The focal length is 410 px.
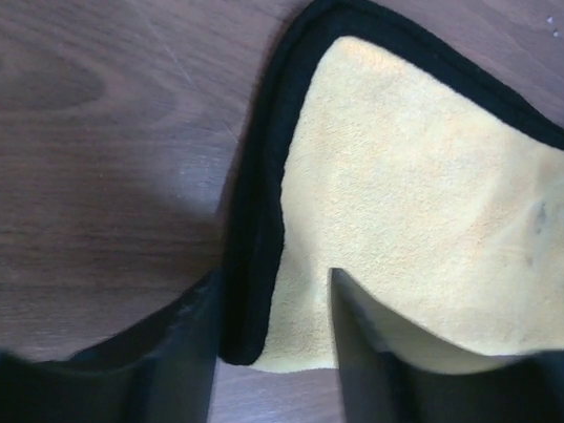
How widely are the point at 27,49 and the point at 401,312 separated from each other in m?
0.181

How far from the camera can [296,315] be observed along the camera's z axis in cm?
16.2

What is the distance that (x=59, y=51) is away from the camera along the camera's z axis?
0.113 meters

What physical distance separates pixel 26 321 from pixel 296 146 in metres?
0.105

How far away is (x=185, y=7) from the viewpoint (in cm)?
12.8

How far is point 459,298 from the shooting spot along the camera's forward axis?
0.223 m

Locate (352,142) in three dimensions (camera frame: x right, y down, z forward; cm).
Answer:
(2.8, -2.8, 16.5)

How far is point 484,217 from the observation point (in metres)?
0.219

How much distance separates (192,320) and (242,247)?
0.172ft

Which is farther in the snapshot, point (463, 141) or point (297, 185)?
point (463, 141)

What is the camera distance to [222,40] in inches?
5.36

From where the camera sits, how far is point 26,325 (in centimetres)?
12.2

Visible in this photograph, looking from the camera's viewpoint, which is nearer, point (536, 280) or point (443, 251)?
point (443, 251)

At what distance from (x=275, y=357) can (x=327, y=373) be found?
47 millimetres

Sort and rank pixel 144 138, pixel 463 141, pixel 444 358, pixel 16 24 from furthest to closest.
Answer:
pixel 463 141 → pixel 144 138 → pixel 16 24 → pixel 444 358

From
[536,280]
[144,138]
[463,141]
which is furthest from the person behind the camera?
[536,280]

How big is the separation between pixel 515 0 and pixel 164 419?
0.794 feet

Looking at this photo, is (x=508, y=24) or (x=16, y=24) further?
(x=508, y=24)

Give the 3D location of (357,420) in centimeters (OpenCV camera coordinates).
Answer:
(1.9, 5.2, 9.9)

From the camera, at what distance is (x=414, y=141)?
0.183m

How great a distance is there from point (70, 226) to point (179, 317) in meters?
0.052

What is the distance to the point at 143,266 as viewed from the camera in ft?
0.449

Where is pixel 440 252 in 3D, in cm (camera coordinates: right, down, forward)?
(8.0, 2.1, 20.7)
